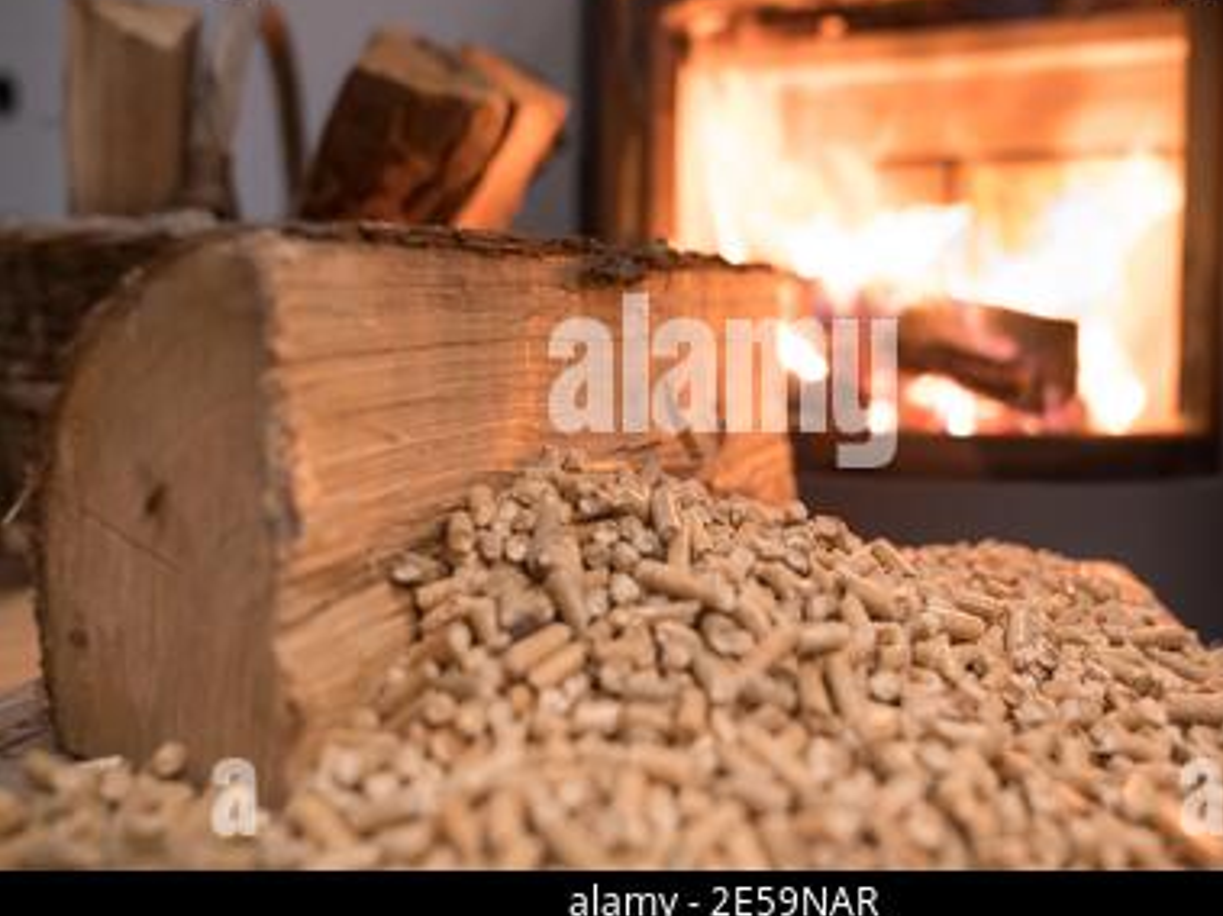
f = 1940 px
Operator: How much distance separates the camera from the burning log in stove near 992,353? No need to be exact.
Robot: 1.6 metres.
